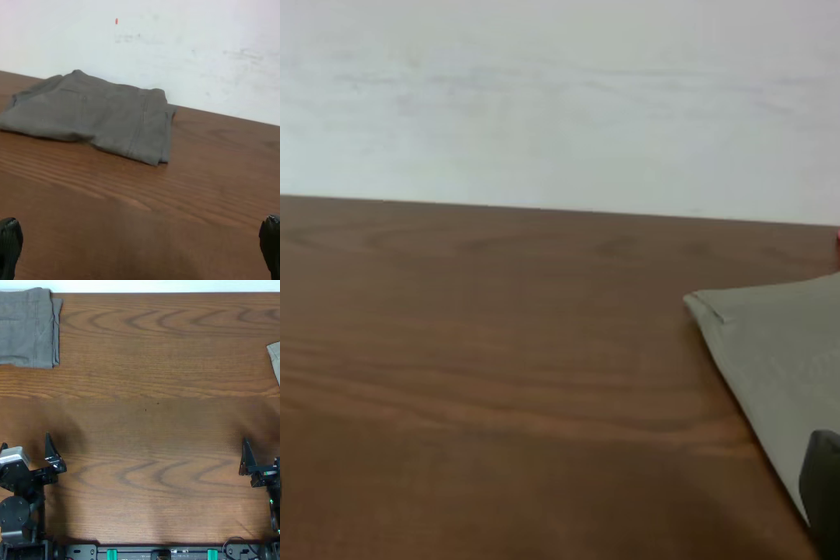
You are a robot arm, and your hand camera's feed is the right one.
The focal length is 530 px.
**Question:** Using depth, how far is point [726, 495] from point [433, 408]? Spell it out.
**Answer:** one hundred eighty-one millimetres

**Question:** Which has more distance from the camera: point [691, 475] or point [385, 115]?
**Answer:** point [385, 115]

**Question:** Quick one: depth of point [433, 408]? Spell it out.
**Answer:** three hundred thirty-eight millimetres

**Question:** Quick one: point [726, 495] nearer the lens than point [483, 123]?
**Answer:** yes

